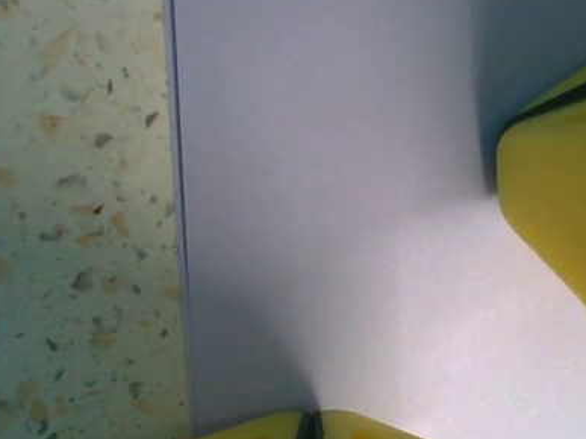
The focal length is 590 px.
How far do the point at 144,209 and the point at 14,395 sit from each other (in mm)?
28

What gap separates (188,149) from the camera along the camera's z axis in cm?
7.5

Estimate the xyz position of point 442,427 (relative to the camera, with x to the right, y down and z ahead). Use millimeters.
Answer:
(27, 37, 104)

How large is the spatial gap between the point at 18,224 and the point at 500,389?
0.09 m

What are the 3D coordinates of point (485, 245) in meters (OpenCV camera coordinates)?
(0.032, 0.004, 0.097)

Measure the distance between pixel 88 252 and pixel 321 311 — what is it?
0.04 metres

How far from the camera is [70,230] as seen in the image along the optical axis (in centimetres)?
7.1

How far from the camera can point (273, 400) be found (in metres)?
0.09

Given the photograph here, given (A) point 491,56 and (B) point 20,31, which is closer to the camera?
(B) point 20,31

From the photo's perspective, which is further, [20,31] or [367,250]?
[367,250]

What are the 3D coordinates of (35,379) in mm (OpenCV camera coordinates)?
(-32, 20, 74)

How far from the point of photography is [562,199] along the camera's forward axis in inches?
3.07

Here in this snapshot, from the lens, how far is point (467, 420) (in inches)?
4.15

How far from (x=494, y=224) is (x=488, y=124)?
17mm

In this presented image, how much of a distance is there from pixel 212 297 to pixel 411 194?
0.03 m

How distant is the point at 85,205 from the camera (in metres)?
0.07

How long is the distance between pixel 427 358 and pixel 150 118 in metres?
0.06

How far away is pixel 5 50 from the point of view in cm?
6.5

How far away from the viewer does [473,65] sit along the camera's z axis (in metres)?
0.09

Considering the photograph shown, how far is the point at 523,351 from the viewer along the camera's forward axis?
10.7 cm
